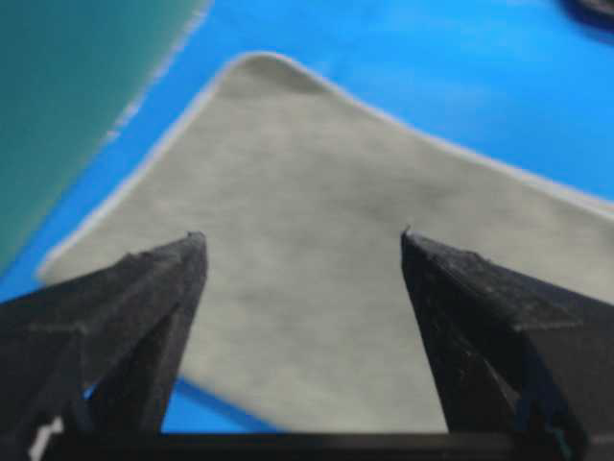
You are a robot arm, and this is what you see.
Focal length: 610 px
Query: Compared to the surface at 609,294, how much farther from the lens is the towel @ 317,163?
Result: 7.1 centimeters
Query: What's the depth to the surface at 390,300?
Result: 38.3 centimeters
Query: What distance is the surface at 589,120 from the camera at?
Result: 48.8 centimeters
